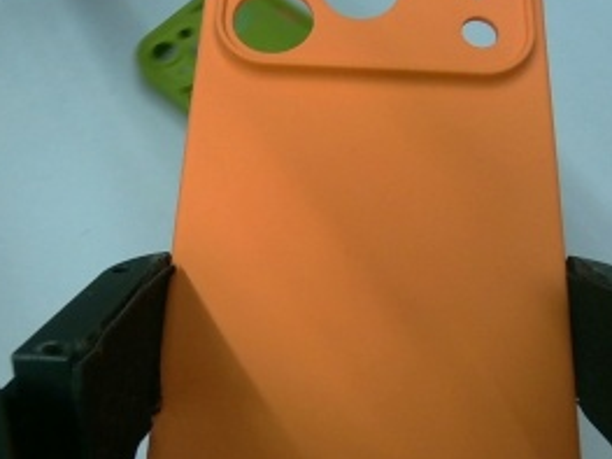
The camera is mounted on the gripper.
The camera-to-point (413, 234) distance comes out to 8.4 cm.
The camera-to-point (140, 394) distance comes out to 7.3 cm.
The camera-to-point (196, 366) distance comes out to 8.0 cm.
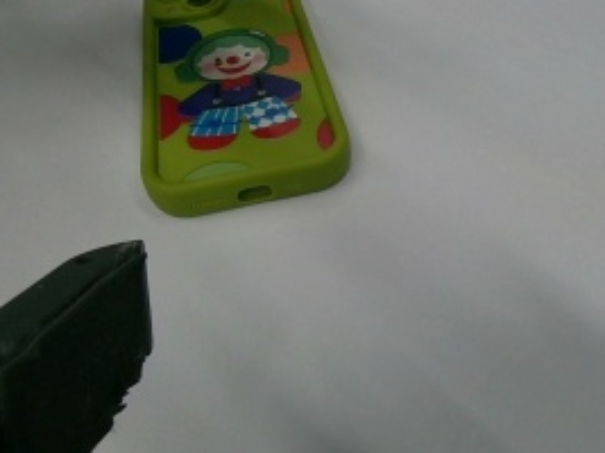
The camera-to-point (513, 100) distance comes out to 19.9 cm.
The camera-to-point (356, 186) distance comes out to 18.0 cm.
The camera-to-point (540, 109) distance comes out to 19.4 cm.
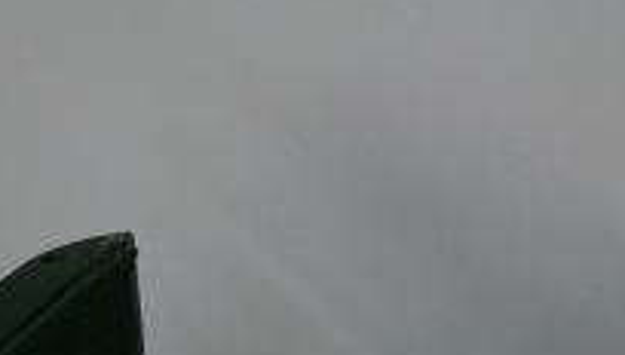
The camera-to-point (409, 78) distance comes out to 18.9 cm.
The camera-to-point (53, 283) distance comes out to 7.9 cm.
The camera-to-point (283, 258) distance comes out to 15.9 cm.
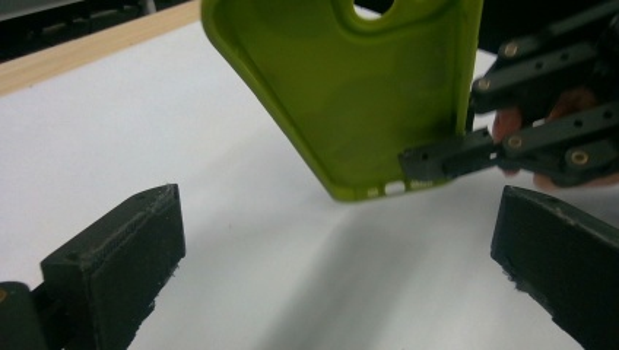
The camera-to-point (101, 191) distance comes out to 21.8 cm.
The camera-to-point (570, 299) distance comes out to 6.7 cm.
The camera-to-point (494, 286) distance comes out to 20.3 cm.
